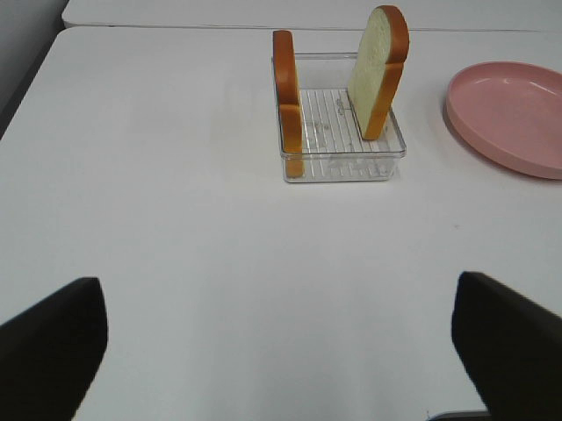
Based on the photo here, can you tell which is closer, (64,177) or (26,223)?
(26,223)

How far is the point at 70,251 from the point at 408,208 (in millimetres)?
341

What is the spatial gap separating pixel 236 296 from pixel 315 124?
25.5 centimetres

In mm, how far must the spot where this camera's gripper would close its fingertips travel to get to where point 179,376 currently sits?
260

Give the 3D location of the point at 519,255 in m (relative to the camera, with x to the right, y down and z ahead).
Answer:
(0.234, 0.063, 0.426)

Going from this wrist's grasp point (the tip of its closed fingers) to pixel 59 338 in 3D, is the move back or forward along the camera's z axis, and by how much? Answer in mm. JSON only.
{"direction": "back", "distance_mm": 24}

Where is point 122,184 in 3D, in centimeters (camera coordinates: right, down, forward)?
(-16.9, -0.7, 47.1)

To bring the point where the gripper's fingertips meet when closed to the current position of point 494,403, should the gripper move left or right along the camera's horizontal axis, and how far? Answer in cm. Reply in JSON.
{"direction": "right", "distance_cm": 5.1}

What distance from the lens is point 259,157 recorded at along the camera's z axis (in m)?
0.505

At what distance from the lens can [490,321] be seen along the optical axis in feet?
0.339

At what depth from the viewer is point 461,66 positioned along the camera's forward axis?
642mm

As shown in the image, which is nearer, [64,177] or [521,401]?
[521,401]

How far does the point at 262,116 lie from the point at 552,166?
33.3cm

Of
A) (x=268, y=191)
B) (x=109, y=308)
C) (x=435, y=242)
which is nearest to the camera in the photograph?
(x=109, y=308)

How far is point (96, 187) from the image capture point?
0.468m

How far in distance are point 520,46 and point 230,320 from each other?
619 mm

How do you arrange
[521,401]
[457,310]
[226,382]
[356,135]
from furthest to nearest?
[356,135] > [226,382] > [457,310] > [521,401]

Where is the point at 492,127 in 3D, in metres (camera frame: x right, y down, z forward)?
(0.266, -0.080, 0.545)

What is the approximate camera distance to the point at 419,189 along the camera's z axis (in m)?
0.479

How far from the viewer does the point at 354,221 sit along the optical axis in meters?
0.447

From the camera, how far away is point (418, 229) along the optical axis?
1.455ft

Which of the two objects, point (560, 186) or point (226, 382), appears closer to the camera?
point (226, 382)

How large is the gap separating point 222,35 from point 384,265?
45.2 centimetres

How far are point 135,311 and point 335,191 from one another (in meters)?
0.234

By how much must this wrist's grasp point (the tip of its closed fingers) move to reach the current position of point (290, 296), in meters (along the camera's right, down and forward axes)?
(0.010, 0.063, 0.268)

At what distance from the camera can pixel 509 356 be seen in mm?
96

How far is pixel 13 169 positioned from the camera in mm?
481
